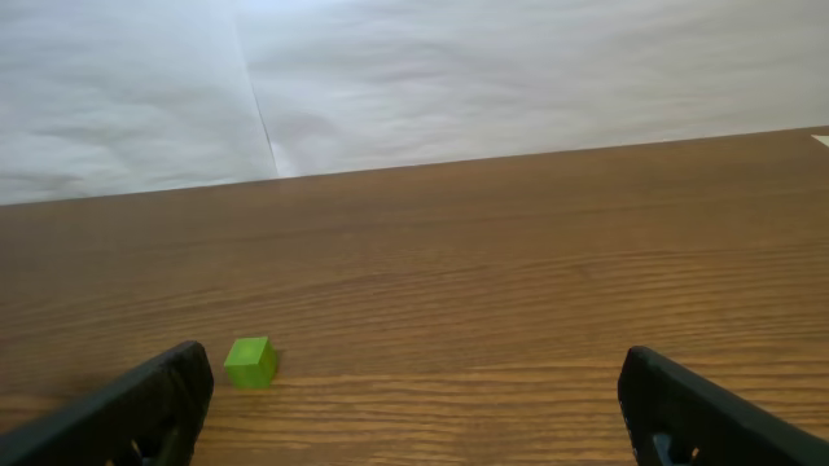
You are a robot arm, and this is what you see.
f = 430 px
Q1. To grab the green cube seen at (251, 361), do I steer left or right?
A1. left

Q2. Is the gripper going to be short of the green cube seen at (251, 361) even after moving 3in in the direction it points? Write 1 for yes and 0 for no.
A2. 1

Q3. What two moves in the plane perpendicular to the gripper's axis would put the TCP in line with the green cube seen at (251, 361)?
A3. left 4.8in, down 6.1in

